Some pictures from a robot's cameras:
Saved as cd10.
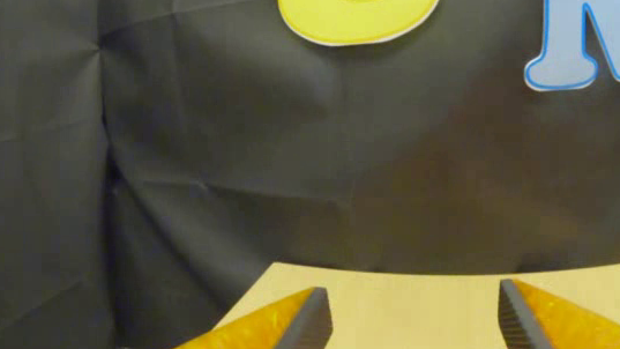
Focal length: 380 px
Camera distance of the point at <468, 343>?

about 453 mm

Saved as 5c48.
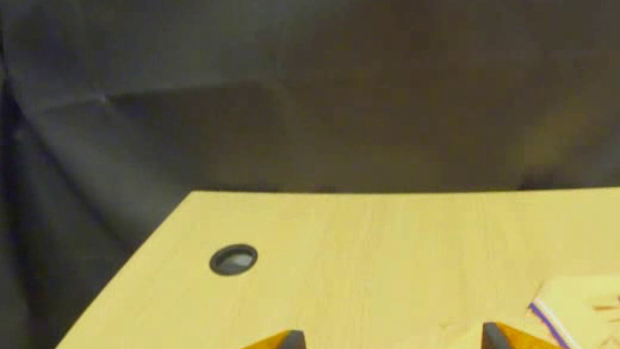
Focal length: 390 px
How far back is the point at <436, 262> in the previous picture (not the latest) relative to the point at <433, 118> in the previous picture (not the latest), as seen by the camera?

about 86 mm

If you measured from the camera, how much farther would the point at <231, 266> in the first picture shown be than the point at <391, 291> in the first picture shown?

about 237 mm

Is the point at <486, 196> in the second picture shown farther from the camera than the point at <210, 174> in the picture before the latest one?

no

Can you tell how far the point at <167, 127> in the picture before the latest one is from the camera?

about 796 mm

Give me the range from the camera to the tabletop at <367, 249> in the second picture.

about 393 mm

